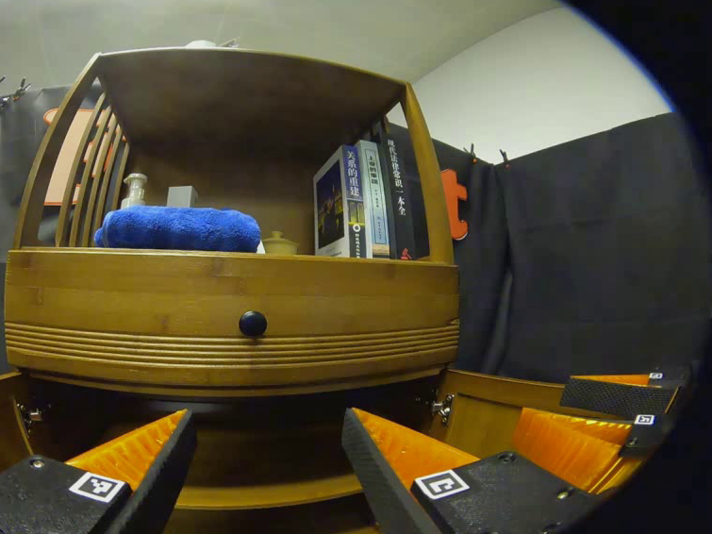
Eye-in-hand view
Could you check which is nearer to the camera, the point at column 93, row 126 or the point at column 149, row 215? The point at column 149, row 215, by the look of it.
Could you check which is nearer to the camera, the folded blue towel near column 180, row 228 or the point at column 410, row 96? The folded blue towel near column 180, row 228, by the look of it.
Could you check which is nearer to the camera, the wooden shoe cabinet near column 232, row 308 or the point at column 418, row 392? The wooden shoe cabinet near column 232, row 308, by the look of it.
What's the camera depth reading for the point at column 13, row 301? Estimated at 0.146 m.
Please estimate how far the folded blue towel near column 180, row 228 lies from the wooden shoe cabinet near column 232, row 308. I'd say 0.112 m.
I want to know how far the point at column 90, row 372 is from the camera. Roughly 0.180 m.
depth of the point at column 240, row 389 It's roughly 0.251 m from the lens.
